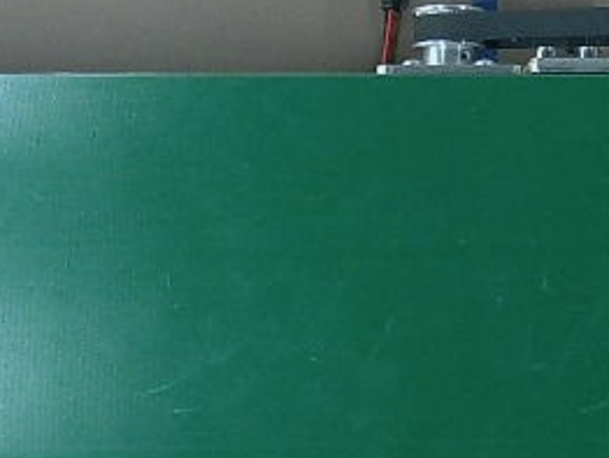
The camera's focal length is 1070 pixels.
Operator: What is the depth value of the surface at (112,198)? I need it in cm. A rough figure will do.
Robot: 37cm
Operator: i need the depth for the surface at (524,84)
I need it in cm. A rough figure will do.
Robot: 36cm
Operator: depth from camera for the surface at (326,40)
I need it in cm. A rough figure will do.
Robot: 43cm
